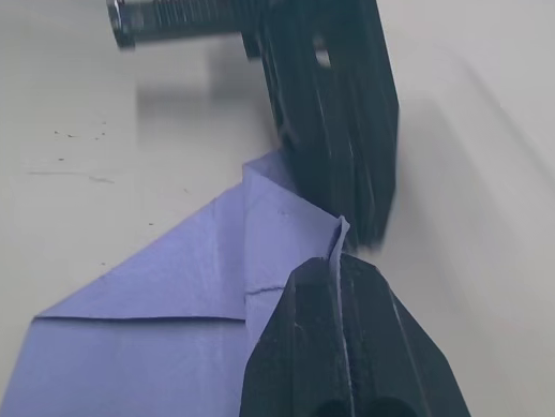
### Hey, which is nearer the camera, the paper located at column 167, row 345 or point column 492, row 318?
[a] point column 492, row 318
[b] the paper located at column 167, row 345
[b] the paper located at column 167, row 345

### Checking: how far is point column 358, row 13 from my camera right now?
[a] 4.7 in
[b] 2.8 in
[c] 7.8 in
[a] 4.7 in

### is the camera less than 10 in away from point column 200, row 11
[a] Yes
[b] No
[a] Yes

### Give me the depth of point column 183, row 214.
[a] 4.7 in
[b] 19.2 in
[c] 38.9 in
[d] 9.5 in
[a] 4.7 in

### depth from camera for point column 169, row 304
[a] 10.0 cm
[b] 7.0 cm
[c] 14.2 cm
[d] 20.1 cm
[a] 10.0 cm

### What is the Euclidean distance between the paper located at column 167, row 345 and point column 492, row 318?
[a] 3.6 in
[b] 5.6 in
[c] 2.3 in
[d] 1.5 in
[a] 3.6 in

